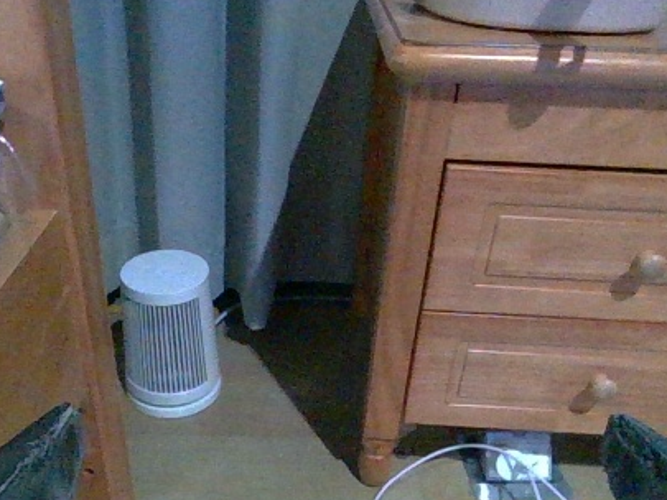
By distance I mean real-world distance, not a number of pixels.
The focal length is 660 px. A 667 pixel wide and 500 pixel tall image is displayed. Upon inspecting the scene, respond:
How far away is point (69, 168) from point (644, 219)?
0.469 meters

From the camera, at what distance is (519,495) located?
0.772 m

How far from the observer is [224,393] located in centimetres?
89.6

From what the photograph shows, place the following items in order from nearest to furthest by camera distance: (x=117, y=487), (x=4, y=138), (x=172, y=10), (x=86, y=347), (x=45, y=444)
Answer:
(x=45, y=444) < (x=4, y=138) < (x=86, y=347) < (x=117, y=487) < (x=172, y=10)

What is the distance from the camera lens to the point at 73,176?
1.484 ft

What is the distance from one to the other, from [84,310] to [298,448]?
419mm

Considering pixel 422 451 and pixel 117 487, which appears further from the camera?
pixel 422 451

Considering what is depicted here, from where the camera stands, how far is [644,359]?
66.0 centimetres

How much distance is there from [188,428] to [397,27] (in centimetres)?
55.2

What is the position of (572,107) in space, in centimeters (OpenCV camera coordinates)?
(18.6, -11.0, 53.7)

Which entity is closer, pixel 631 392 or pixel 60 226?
pixel 60 226

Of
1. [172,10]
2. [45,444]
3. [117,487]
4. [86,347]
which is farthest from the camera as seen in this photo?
[172,10]

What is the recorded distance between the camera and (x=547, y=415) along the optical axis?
0.703 meters

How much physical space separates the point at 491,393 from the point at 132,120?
0.569 m

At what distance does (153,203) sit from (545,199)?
0.535m

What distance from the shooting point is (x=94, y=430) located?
538mm

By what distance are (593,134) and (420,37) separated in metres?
0.158

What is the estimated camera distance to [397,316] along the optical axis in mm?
632

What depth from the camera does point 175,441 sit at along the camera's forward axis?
81.2 centimetres

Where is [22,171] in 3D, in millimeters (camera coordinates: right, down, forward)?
(-204, -51, 419)

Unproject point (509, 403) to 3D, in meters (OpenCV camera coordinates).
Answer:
(0.185, 0.163, 0.700)

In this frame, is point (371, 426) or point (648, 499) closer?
point (648, 499)

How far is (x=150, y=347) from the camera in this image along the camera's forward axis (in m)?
0.800
